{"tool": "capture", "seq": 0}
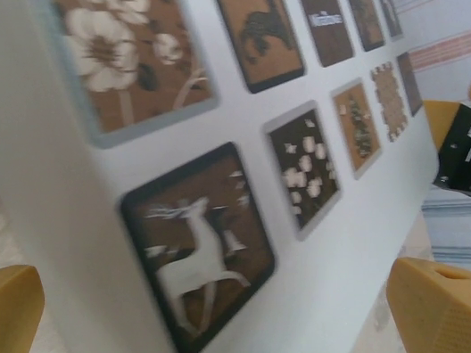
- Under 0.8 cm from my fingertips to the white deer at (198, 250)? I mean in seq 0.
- no
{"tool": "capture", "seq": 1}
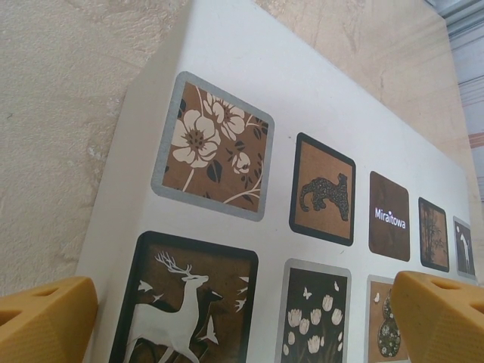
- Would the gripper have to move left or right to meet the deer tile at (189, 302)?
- left
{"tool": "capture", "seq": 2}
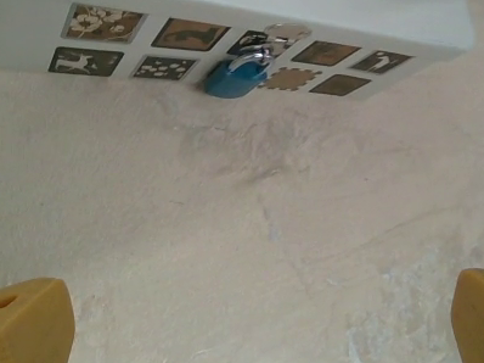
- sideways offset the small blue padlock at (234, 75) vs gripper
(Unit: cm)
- left by 1.2 cm
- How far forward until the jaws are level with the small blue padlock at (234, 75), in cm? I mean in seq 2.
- 15.1 cm
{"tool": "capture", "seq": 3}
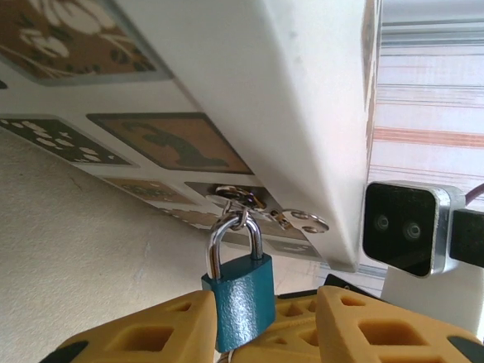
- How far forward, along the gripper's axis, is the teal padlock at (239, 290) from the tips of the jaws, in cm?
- 0.6 cm
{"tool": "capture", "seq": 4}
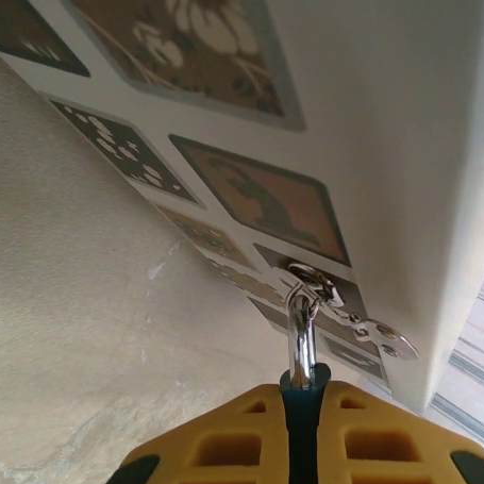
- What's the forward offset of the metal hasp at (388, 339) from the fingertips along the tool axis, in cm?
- 1.3 cm
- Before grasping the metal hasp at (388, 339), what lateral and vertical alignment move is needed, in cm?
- right by 2.1 cm, up by 0.8 cm
